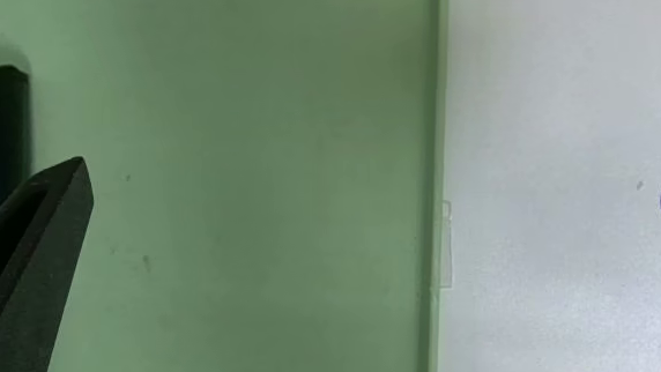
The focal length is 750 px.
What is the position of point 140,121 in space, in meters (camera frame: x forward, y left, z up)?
(0.279, 0.071, 0.024)

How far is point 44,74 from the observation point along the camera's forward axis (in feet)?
0.93

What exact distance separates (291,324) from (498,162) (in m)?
0.09

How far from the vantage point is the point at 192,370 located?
0.920ft

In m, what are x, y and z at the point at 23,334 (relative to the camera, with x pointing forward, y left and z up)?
(0.089, 0.037, -0.018)

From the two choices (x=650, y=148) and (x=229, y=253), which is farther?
(x=229, y=253)

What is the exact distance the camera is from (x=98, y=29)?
0.918 feet

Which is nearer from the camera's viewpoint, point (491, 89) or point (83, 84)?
point (491, 89)

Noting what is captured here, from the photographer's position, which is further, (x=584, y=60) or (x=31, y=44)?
(x=31, y=44)

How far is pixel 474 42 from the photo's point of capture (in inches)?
10.24

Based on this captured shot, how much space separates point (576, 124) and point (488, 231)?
47mm

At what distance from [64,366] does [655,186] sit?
22.8cm

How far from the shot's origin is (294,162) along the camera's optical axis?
0.888 ft

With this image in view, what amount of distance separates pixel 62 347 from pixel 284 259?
97mm

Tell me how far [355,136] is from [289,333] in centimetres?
7.6

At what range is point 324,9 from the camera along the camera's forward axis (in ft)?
0.87

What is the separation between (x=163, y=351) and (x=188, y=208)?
56 millimetres

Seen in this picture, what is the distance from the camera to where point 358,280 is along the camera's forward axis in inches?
10.58

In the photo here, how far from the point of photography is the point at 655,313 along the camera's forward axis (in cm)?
25.5

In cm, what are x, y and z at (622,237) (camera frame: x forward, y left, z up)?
(25.5, -9.9, -1.8)

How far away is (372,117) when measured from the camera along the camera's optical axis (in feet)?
0.87
